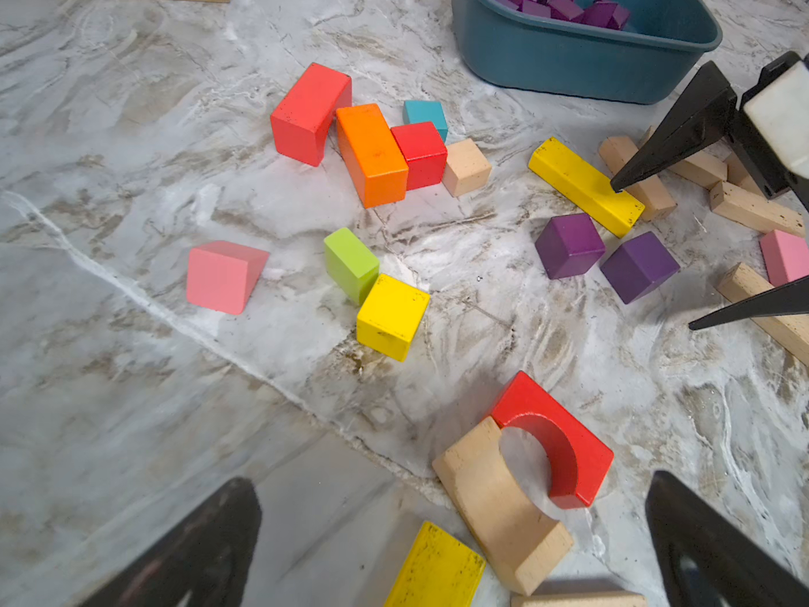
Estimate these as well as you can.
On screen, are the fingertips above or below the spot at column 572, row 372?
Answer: below
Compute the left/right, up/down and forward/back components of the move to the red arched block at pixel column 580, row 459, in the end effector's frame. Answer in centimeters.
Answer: right: 5.9 centimetres, then down: 6.6 centimetres, then forward: 6.3 centimetres
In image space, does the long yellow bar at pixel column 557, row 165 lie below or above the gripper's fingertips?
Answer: above
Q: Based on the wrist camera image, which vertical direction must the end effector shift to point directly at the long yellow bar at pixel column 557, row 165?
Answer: up
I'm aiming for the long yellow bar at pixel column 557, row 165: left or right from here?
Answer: right
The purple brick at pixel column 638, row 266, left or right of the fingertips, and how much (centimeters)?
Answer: right: 11.7 centimetres
